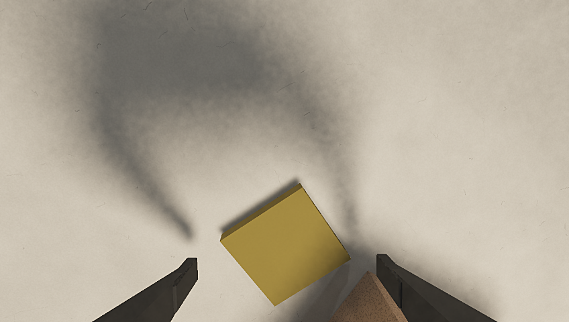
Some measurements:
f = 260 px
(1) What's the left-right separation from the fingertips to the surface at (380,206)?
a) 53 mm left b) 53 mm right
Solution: b) 53 mm right
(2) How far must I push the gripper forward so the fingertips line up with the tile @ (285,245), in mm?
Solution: 13 mm
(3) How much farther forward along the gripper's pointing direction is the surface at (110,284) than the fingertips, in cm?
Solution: 1.7 cm
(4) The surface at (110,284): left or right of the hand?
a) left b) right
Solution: a) left
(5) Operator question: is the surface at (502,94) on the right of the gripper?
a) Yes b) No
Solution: a) Yes
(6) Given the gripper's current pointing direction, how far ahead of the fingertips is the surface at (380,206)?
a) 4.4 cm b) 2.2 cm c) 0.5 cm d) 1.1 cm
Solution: b) 2.2 cm
